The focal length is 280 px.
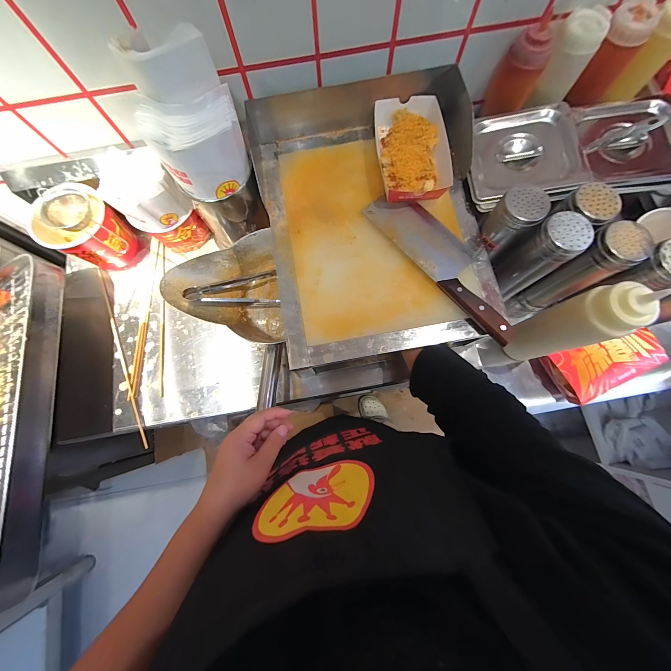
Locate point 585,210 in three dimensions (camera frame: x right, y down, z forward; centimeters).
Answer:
(34.1, -17.0, 38.5)

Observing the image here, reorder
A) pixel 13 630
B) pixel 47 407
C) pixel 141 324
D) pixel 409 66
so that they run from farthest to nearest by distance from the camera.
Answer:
pixel 13 630, pixel 141 324, pixel 409 66, pixel 47 407

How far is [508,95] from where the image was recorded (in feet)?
1.665

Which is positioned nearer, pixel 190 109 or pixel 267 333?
pixel 190 109

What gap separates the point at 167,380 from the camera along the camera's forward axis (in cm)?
54.7

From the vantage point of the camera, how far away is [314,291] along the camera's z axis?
0.446 metres

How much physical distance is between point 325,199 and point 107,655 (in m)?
0.574

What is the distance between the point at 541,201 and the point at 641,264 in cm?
15.8

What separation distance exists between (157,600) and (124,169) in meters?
0.568

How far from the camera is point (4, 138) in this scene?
48.7 cm

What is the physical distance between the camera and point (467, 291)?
41.5 centimetres

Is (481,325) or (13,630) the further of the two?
(13,630)

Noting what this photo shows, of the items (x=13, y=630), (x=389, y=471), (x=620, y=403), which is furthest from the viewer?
(x=13, y=630)

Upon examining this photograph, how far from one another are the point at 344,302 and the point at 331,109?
0.359 metres

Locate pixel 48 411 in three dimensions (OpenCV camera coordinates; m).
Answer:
(-0.438, 0.116, 0.431)

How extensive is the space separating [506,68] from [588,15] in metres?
0.113

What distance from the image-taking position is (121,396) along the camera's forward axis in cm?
53.7

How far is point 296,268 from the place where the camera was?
0.455 m

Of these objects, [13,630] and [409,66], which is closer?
[409,66]

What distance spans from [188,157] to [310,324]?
0.888 ft

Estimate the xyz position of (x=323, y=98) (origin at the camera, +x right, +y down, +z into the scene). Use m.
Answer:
(-0.021, -0.414, 0.493)

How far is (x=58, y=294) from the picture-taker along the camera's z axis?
0.476m

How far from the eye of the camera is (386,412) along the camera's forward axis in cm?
121.5
